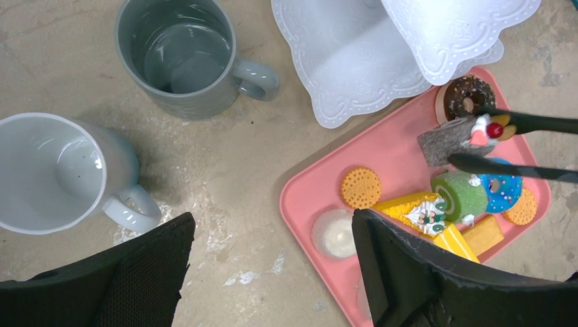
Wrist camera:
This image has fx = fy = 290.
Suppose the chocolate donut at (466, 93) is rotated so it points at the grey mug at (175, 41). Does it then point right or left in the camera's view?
Left
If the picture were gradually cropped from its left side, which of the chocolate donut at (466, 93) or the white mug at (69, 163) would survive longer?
The chocolate donut
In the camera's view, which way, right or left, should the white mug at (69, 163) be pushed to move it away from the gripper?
Left
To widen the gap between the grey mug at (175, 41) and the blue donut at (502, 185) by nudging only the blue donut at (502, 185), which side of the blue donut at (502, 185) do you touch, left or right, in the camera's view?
Left
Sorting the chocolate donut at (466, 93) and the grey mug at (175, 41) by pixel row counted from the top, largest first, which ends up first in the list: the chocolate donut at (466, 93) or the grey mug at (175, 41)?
The chocolate donut
